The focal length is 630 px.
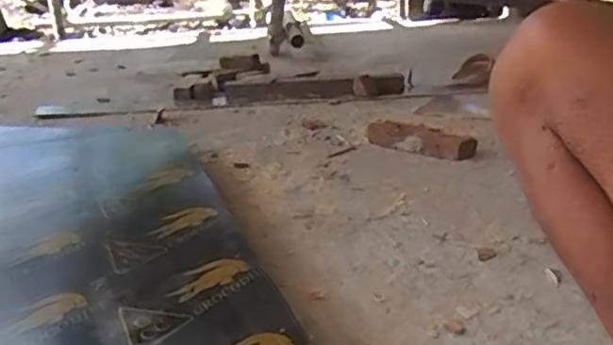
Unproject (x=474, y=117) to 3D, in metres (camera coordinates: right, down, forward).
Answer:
(0.411, -0.135, 1.548)

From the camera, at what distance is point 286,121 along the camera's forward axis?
5.230 feet

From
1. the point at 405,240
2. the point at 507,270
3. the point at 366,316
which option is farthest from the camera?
the point at 405,240

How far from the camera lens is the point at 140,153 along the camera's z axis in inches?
50.84

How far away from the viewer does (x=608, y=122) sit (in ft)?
1.534

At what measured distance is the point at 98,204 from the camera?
100.1 cm

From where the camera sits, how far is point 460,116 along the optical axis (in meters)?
1.563

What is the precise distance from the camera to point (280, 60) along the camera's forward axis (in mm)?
2194

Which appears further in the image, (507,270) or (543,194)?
(507,270)

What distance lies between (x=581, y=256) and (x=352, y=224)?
0.580m

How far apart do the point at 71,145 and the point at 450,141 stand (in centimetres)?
77.9

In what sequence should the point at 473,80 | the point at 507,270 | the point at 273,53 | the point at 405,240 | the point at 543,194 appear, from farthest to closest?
the point at 273,53 → the point at 473,80 → the point at 405,240 → the point at 507,270 → the point at 543,194

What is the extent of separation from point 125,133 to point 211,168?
0.871ft

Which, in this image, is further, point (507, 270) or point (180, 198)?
point (180, 198)

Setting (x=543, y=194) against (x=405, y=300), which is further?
(x=405, y=300)

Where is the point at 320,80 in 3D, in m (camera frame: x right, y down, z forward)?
(0.039, -0.261, 1.804)

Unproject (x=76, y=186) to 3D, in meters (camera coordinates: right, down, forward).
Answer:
(-0.397, 0.024, 1.098)

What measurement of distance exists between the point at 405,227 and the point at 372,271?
15.2 centimetres

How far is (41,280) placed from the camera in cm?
80.8

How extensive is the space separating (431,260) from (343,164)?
1.351ft

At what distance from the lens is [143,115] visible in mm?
1630

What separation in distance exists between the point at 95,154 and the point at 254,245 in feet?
1.689

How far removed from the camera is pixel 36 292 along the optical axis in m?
0.781
